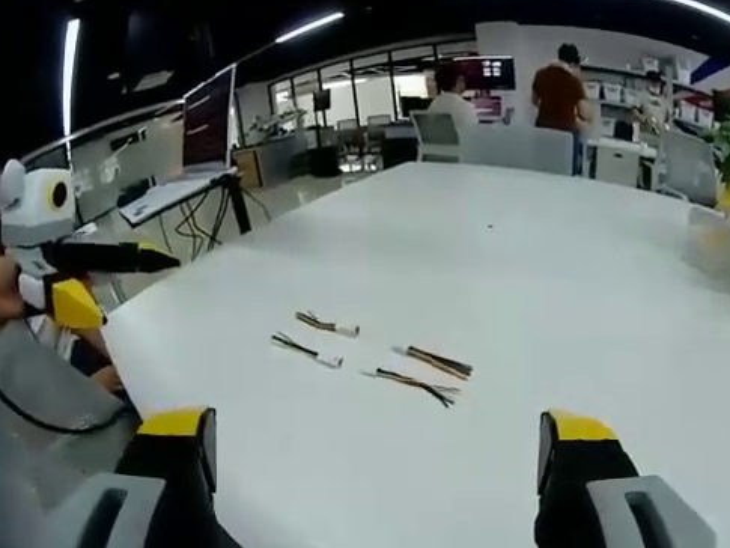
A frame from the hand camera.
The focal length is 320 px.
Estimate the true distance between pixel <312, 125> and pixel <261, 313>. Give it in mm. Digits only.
5853

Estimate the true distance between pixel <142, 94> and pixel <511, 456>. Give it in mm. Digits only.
6763

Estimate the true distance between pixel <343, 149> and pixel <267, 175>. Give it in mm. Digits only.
1512

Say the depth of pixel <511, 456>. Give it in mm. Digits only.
193

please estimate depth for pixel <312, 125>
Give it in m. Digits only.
5.447

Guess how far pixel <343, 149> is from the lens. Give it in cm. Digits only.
546.7

